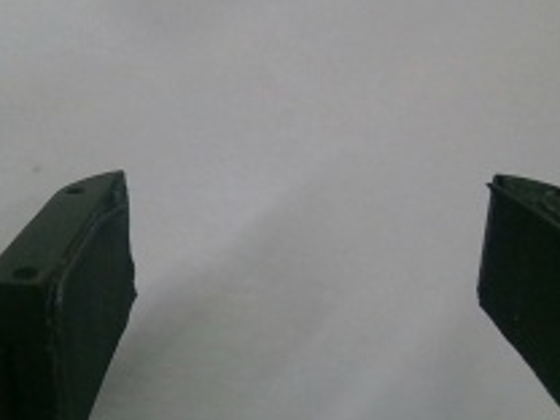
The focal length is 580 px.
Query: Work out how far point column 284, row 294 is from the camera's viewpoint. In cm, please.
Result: The camera is 13.8 centimetres from point column 284, row 294.
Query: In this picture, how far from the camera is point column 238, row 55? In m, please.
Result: It's roughly 0.174 metres from the lens.
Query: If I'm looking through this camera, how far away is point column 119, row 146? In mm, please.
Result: I'd estimate 145 millimetres.
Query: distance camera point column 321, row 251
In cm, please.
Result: Point column 321, row 251 sits about 14.8 centimetres away.
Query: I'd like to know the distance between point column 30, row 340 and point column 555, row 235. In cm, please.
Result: Looks like 7.1 centimetres.
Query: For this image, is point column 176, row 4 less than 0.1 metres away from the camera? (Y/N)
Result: N
